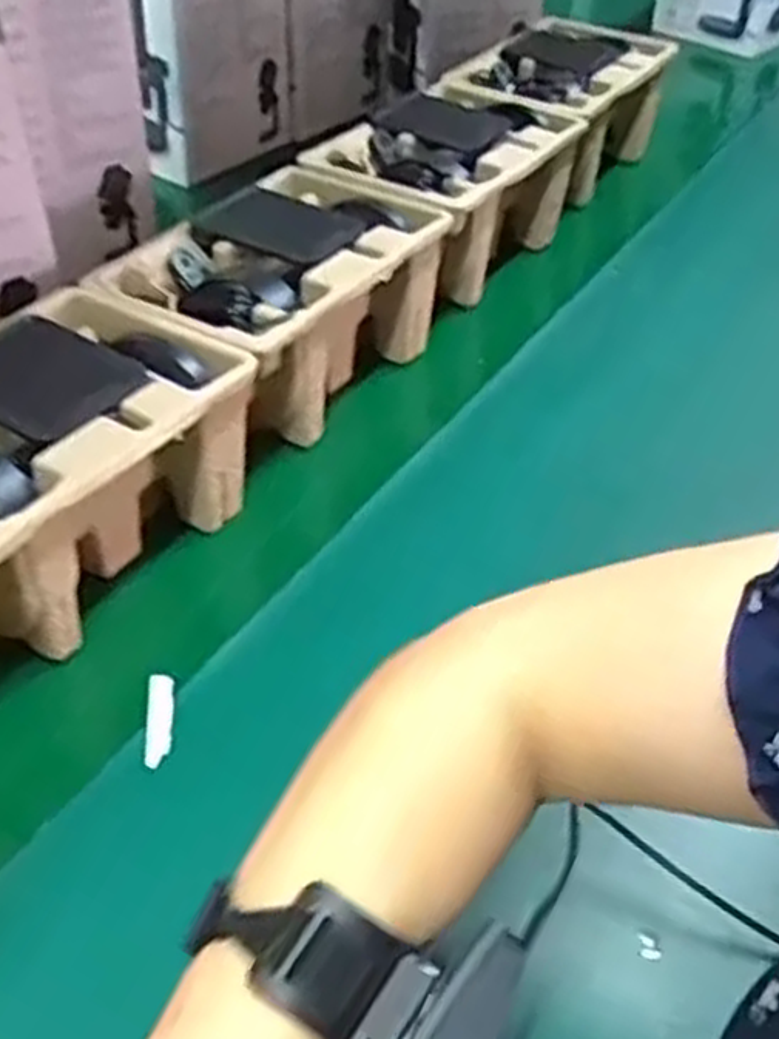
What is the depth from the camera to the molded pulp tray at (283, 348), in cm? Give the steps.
Edge pixels: (81, 285), (450, 219)
Physical span across the line of sight ≈ 25.7 cm
Apparent span = √((450 - 81)² + (285 - 219)²) = 375 px
Focal length ≈ 1090 px
Distance from the camera = focal length × physical span / apparent span = 1090 × 25.7 / 375 = 74.7 cm
